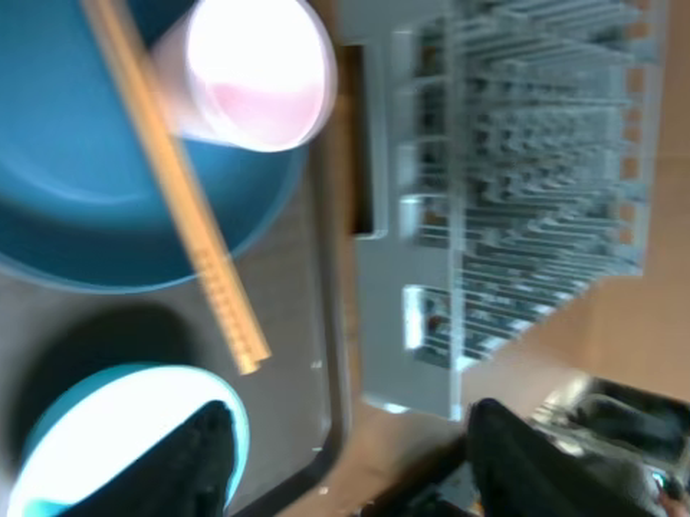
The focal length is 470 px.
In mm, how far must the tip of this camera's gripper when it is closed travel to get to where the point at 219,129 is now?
161

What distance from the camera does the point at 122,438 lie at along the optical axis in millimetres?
279

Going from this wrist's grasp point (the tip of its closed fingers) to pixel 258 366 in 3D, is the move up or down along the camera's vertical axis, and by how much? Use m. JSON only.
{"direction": "down", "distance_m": 0.047}

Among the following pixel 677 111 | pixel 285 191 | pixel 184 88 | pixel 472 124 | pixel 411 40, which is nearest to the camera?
pixel 184 88

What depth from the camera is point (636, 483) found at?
1.765 metres

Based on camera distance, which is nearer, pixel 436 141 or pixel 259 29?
pixel 259 29

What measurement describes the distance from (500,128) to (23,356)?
479 millimetres

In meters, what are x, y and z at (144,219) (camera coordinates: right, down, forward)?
(-0.116, -0.023, 0.270)

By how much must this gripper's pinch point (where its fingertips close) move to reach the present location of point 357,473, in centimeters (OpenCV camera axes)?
(1.2, 17.4, 35.5)

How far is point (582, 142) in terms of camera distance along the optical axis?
2.194 feet

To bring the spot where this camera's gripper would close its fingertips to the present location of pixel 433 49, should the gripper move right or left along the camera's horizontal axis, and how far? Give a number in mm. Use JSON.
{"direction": "right", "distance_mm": 60}

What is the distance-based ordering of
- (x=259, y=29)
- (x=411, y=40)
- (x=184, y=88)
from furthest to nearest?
(x=411, y=40), (x=259, y=29), (x=184, y=88)

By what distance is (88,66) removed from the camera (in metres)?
0.243

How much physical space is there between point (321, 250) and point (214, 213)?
0.111m

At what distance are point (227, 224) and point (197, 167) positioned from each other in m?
0.045

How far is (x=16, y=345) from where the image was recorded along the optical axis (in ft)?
0.783

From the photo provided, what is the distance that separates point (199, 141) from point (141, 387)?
0.152 meters

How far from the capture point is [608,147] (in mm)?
664

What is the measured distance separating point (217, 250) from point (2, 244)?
9.4cm

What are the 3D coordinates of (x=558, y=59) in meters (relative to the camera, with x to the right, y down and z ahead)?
(0.268, -0.250, 0.581)

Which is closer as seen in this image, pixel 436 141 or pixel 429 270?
pixel 436 141

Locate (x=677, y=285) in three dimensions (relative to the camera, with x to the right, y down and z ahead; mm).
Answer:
(548, 44, 760)

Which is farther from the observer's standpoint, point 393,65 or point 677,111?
point 677,111

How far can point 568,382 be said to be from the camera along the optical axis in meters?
0.831

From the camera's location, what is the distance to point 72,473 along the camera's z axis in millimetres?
262

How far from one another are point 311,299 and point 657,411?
3.341 m

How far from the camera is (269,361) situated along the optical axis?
35.4 centimetres
